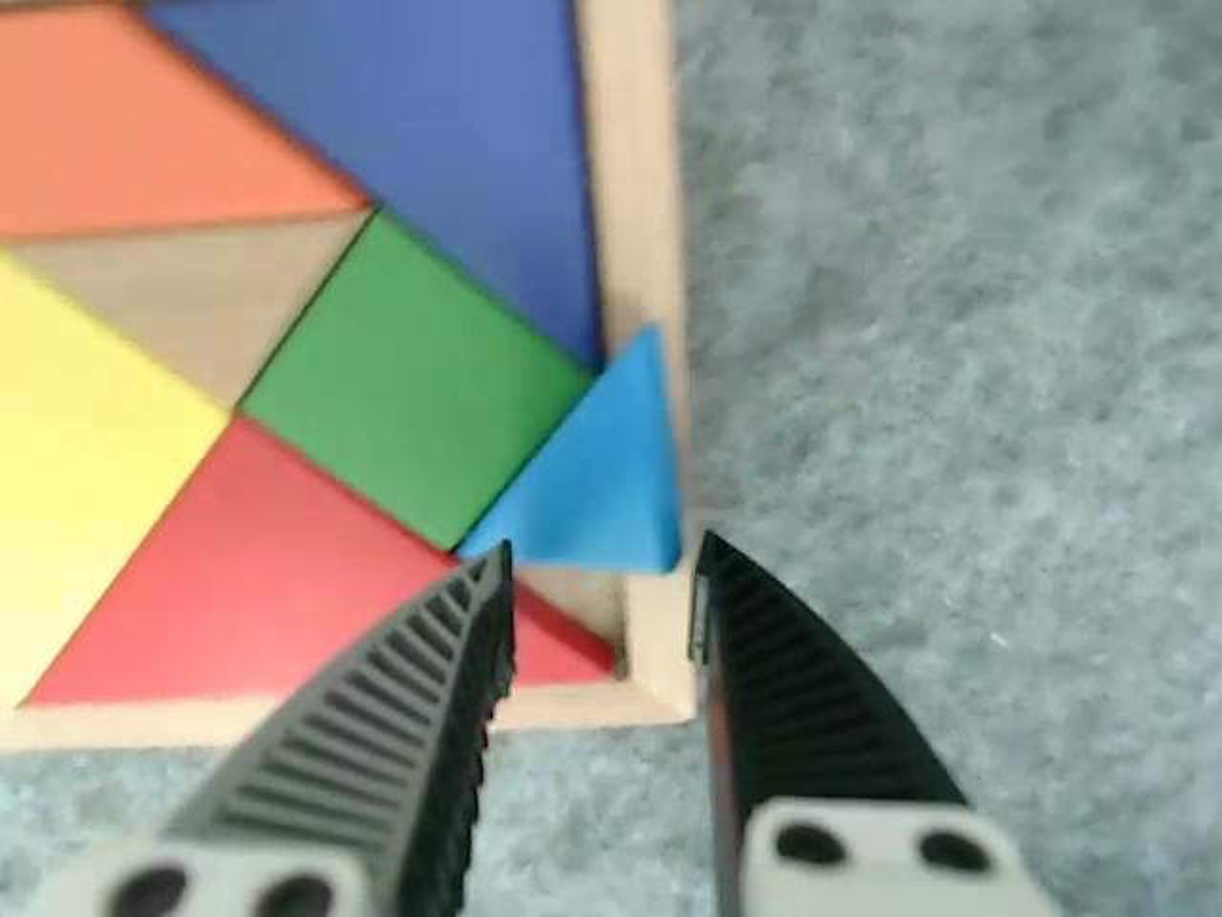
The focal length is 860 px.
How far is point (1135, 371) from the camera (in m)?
0.13
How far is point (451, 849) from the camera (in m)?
0.09
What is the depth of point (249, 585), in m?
0.14
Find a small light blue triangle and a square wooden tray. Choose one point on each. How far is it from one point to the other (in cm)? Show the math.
Small light blue triangle: pixel (600, 480), depth ≈ 12.6 cm
Square wooden tray: pixel (632, 190), depth ≈ 11.5 cm
Gap in the image plane ≈ 3.9 cm
Depth gap = 12.6 − 11.5 = 1.1 cm
Distance = √(gap in the image plane² + depth gap²) = √(3.9² + 1.1²) = 4.1 cm
